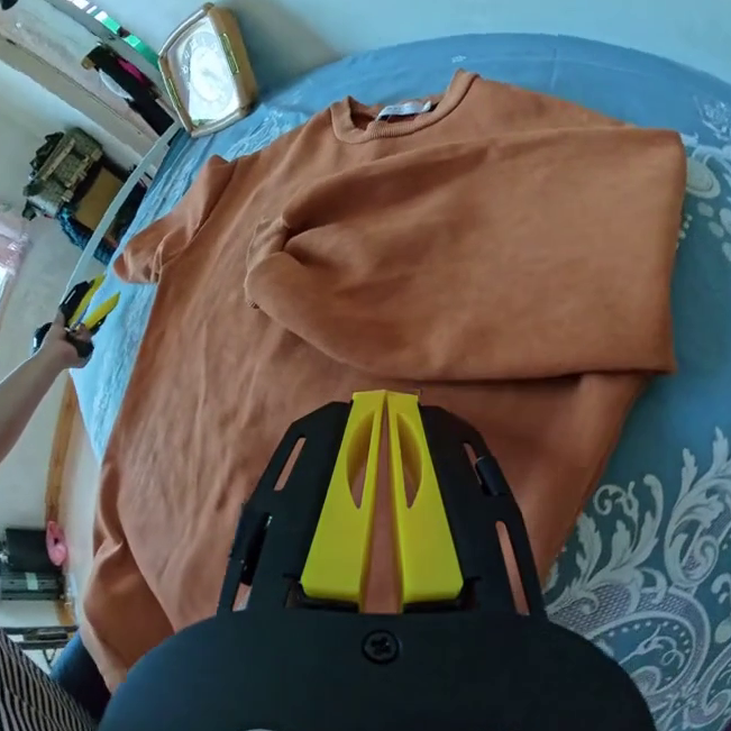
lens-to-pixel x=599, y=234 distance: 20.3 centimetres.
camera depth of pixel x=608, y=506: 15.7 centimetres.
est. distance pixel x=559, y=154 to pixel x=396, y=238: 19.0 centimetres.
